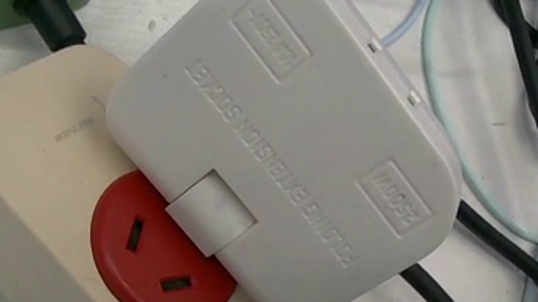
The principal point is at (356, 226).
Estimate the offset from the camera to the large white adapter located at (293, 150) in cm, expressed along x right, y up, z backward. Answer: (-1.2, 1.5, -11.7)
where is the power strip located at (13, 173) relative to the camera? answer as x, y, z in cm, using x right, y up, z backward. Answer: (-6.7, 1.0, -11.7)
